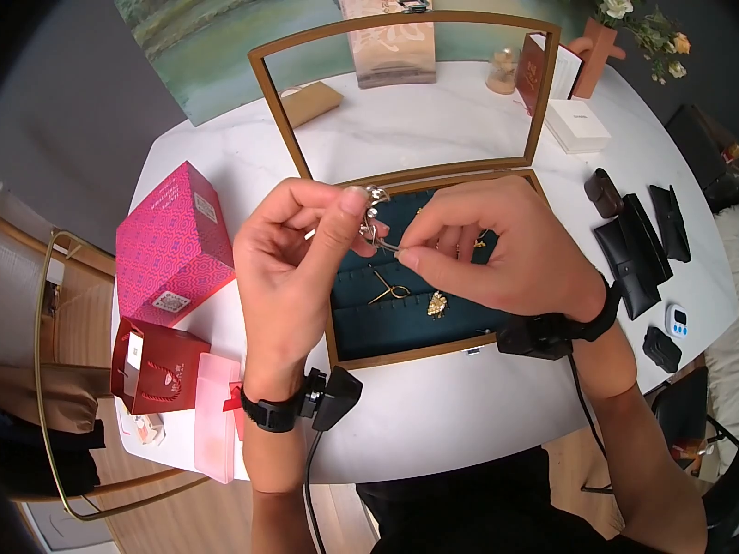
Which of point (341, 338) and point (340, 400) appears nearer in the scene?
point (340, 400)

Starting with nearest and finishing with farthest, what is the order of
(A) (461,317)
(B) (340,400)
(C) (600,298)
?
1. (C) (600,298)
2. (B) (340,400)
3. (A) (461,317)

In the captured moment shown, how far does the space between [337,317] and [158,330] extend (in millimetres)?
352

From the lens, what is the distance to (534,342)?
17.6 centimetres

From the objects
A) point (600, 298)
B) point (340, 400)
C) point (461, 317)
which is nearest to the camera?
point (600, 298)

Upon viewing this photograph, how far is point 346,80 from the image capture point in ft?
1.817

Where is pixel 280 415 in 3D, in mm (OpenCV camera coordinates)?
(-72, 108, 196)

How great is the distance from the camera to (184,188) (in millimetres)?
382

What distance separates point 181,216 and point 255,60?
259 mm

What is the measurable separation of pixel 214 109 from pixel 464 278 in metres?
0.772

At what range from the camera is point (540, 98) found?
0.277 meters

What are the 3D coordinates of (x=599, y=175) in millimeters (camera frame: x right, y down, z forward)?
(389, -179, 345)

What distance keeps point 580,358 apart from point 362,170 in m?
0.423

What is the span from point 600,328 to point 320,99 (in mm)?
591

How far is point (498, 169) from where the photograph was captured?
1.280ft

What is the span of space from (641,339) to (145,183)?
1.190 meters

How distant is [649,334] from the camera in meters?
0.295

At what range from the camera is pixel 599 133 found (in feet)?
1.173

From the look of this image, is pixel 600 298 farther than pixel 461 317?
No

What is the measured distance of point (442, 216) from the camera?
6.07 inches

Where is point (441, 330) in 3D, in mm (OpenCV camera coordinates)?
(92, 69, 356)

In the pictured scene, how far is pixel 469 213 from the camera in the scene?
14.4 centimetres

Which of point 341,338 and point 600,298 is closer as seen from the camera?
point 600,298
